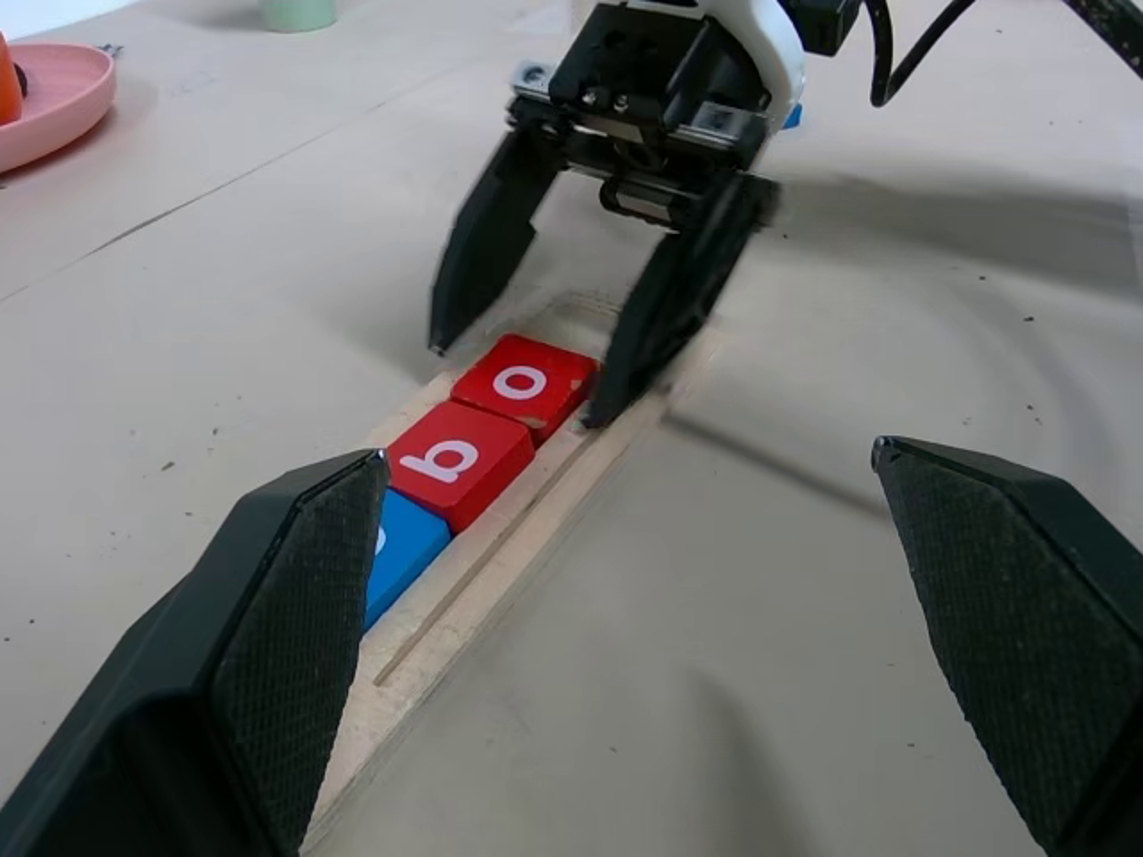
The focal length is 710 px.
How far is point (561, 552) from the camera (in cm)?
16.4
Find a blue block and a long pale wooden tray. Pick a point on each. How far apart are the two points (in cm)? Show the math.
Blue block: at (411, 540), depth ≈ 15.5 cm
Long pale wooden tray: at (474, 581), depth ≈ 15.5 cm
Gap in the image plane ≈ 1.7 cm
Depth gap = 15.5 − 15.5 = 0.0 cm
Straight-line distance = √(gap in the image plane² + depth gap²) = √(1.7² + 0.0²) = 1.7 cm
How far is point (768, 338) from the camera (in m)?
0.22
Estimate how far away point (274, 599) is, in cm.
6.6
